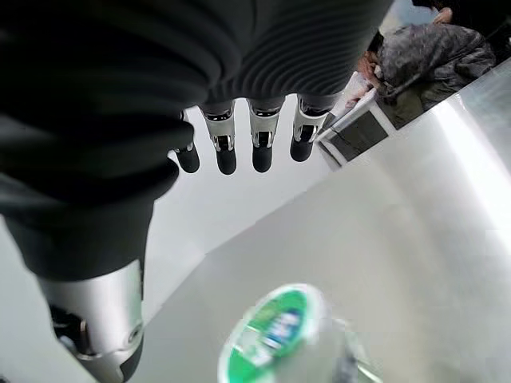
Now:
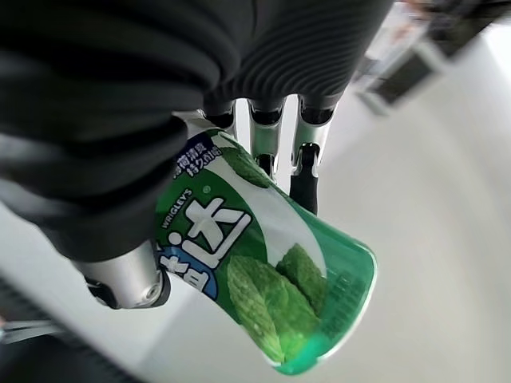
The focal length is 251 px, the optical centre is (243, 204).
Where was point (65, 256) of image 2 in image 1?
on the gripper
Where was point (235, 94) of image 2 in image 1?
on the gripper
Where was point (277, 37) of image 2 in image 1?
on the gripper
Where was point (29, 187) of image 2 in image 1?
on the gripper
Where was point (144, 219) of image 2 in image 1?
on the gripper
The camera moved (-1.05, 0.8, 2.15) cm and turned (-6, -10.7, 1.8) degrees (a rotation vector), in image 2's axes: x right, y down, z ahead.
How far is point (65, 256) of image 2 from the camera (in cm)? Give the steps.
Same point in image 1: it moves with the camera, so can't triangulate
Depth ~ 6.3 cm
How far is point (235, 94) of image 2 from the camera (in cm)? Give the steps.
Same point in image 1: it moves with the camera, so can't triangulate
Depth ~ 8.3 cm
